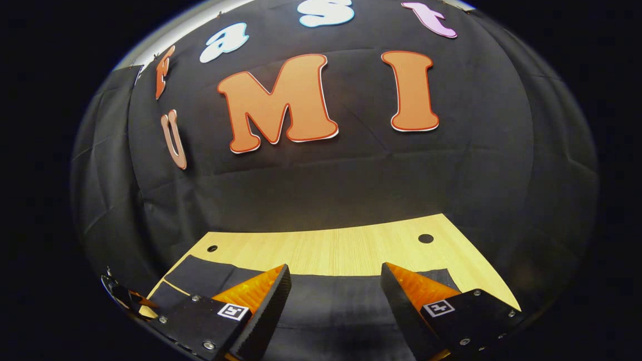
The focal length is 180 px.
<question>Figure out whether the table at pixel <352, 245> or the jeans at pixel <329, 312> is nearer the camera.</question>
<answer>The jeans is nearer.</answer>
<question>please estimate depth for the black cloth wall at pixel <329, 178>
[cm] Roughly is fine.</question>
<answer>Depth: 55 cm.</answer>
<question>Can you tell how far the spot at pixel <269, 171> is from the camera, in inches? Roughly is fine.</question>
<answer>About 21 in from the camera.</answer>
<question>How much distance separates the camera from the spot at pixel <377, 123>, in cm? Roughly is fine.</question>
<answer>The spot at pixel <377, 123> sits about 45 cm away.</answer>
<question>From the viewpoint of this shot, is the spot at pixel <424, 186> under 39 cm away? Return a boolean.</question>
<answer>false</answer>
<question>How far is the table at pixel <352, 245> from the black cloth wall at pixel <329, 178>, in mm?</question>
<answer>Around 258 mm, point to point.</answer>
